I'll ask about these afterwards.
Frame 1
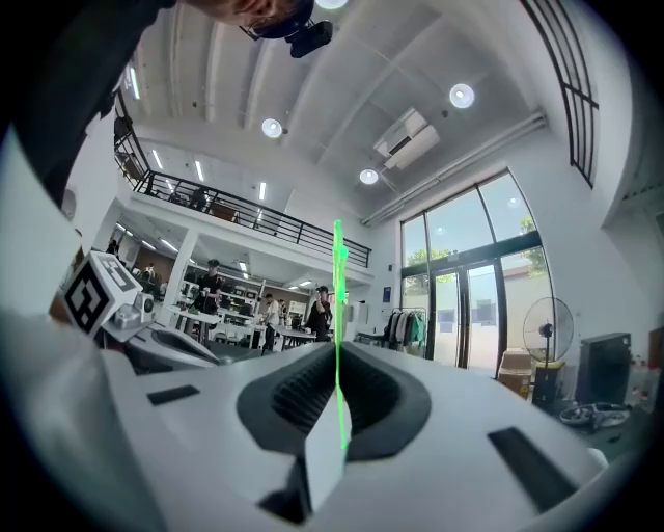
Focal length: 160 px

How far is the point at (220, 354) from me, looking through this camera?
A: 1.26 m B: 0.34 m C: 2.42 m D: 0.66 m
C
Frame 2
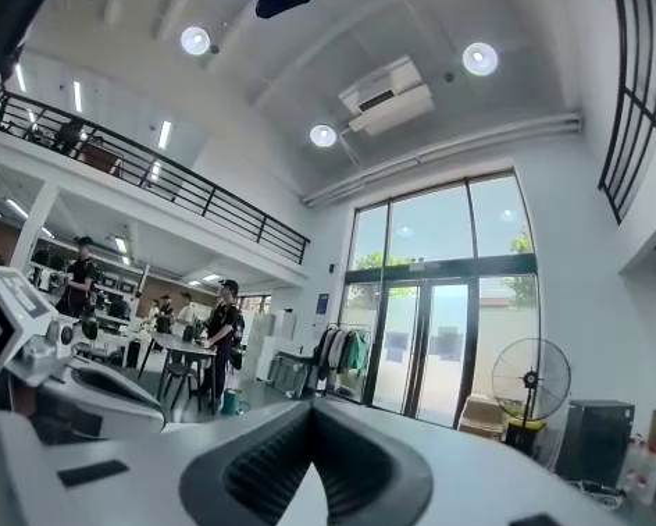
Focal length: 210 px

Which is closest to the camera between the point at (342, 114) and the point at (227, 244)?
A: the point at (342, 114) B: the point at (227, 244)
B
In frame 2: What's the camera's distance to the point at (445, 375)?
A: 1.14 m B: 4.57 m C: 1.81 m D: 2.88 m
D
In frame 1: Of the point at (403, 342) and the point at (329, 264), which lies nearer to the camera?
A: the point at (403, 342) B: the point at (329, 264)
A
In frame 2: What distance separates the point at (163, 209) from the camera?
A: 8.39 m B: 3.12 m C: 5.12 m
B
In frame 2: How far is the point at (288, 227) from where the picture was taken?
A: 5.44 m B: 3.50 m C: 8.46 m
A
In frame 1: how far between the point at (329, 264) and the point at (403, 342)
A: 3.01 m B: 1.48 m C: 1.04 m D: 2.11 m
A
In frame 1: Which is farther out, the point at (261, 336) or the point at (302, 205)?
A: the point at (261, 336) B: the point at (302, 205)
B
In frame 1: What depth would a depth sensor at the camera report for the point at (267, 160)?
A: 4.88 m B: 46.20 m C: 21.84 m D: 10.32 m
A
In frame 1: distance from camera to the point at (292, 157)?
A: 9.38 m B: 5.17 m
B
